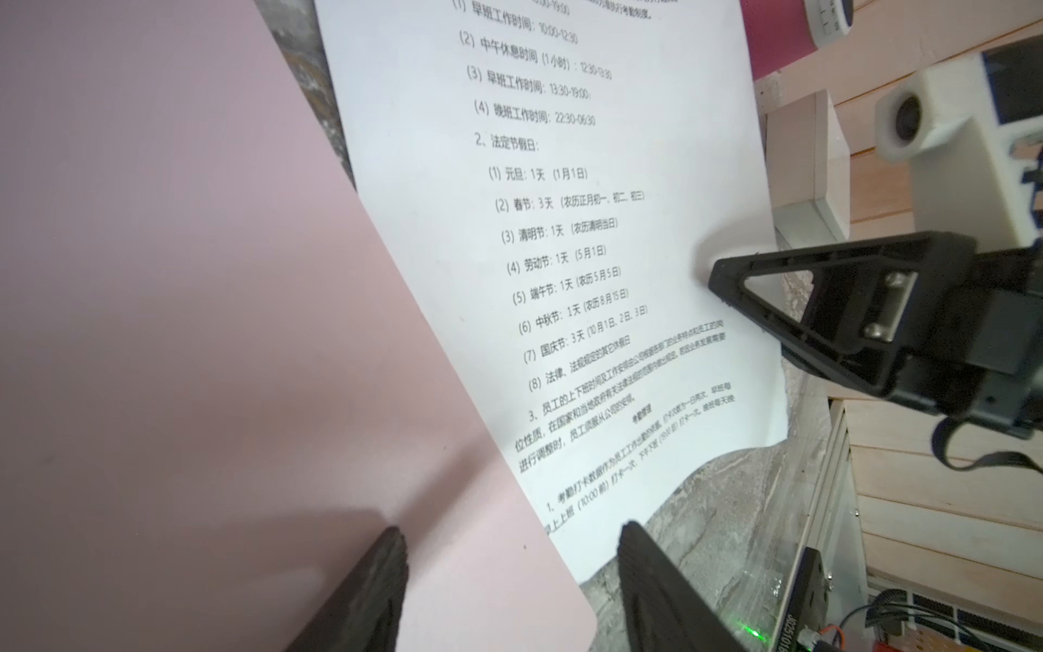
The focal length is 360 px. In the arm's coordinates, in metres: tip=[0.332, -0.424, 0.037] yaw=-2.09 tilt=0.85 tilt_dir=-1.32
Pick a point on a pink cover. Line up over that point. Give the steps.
Pink cover: pixel (237, 411)
Going straight down, the gripper lands at: (466, 523)
Gap right in the image ≈ -0.057 m
Gap up in the image ≈ 0.034 m
Image right, in the arm's axes = (cos(yaw), sin(yaw)) = (cos(-2.09), sin(-2.09)) = (-0.496, -0.868)
Image up, in the arm's axes = (-sin(yaw), cos(yaw)) = (0.868, -0.496)
Move = gap right × image right + gap up × image up = -0.057 × (-0.496, -0.868) + 0.034 × (0.868, -0.496) = (0.058, 0.033) m
New position = tip + move = (0.332, -0.424) + (0.058, 0.033) = (0.390, -0.391) m
Length of the move = √(0.058² + 0.033²) = 0.067 m
Lined up already (within 0.02 m)? 0.067 ≥ 0.02, so no
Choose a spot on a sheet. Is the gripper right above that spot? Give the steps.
Sheet: pixel (552, 137)
Going straight down, the gripper lands at: (466, 523)
Gap right in the image ≈ 0.035 m
Gap up in the image ≈ 0.125 m
Image right, in the arm's axes = (cos(yaw), sin(yaw)) = (cos(-2.09), sin(-2.09)) = (-0.496, -0.868)
Image up, in the arm's axes = (-sin(yaw), cos(yaw)) = (0.868, -0.496)
Move = gap right × image right + gap up × image up = 0.035 × (-0.496, -0.868) + 0.125 × (0.868, -0.496) = (0.091, -0.092) m
New position = tip + move = (0.332, -0.424) + (0.091, -0.092) = (0.423, -0.516) m
Length of the move = √(0.091² + (-0.092)²) = 0.129 m
Lined up (within 0.02 m)? 0.129 ≥ 0.02, so no
